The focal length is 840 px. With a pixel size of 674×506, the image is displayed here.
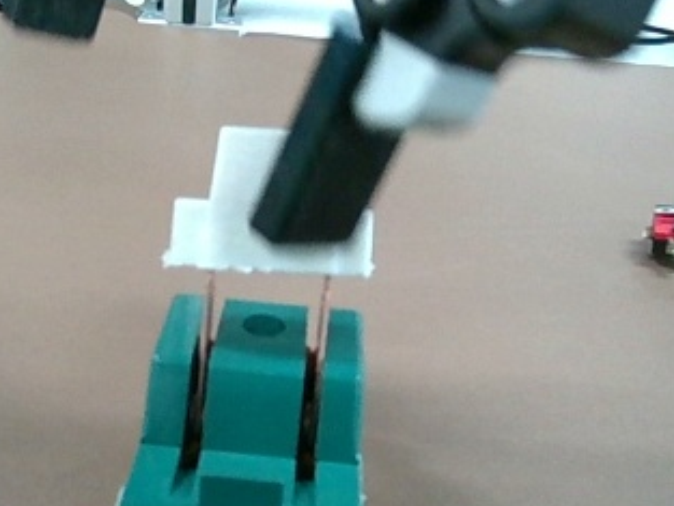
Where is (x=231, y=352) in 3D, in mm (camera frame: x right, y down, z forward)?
(-20, 19, 158)

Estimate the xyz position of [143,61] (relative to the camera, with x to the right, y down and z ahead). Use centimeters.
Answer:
(-13.0, -12.7, 55.9)

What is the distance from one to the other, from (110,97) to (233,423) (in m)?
0.36

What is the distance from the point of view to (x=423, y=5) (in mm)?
138

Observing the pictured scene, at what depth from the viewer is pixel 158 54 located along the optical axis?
0.58 meters

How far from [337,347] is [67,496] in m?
0.07

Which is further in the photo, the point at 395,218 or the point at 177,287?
the point at 395,218

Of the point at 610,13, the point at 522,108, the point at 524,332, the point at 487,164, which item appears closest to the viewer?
the point at 610,13

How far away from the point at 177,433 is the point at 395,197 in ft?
0.80

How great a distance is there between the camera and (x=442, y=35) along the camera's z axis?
0.449 feet

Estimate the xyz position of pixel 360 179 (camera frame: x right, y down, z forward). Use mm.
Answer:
(4, -14, 161)

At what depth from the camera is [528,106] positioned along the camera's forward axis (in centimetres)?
54.8

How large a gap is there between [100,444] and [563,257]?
0.684ft

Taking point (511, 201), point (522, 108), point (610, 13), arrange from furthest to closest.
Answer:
1. point (522, 108)
2. point (511, 201)
3. point (610, 13)

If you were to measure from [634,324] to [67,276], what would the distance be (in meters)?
0.20

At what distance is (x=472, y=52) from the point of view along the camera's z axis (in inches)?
5.38

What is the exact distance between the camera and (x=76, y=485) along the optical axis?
187 millimetres

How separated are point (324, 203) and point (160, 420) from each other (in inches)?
2.02

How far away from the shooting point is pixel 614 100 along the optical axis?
58.7cm

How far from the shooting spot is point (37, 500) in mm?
181

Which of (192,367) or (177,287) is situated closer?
(192,367)

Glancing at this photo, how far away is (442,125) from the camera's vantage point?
14.7 centimetres

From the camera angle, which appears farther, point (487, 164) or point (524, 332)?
point (487, 164)
